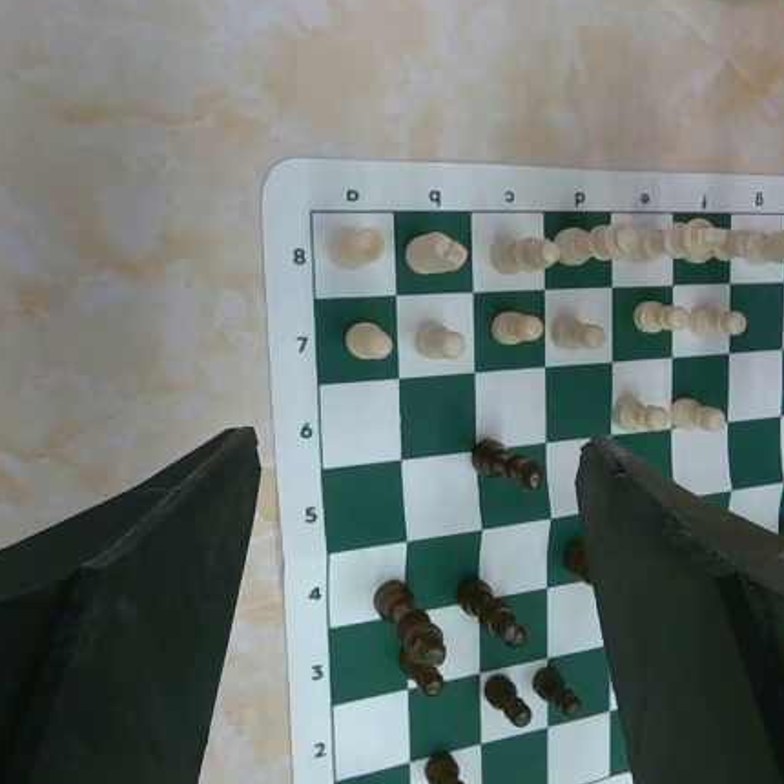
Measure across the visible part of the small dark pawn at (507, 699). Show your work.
Physical size ≈ 2.8 cm
Opposite edges: (488, 680), (529, 721)
Size in the image = sqrt((529 - 488)^2 + (721 - 680)^2) = 58 px
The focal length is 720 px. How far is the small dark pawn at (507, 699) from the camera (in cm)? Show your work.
Distance = focal length * physical size / size in the image = 720 * 2.8 / 58 = 34.8 cm
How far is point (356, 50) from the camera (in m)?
0.303
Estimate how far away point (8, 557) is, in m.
0.084
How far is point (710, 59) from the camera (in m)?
0.361
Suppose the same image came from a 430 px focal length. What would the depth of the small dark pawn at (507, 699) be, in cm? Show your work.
Distance = focal length * physical size / size in the image = 430 * 2.8 / 58 = 20.8 cm
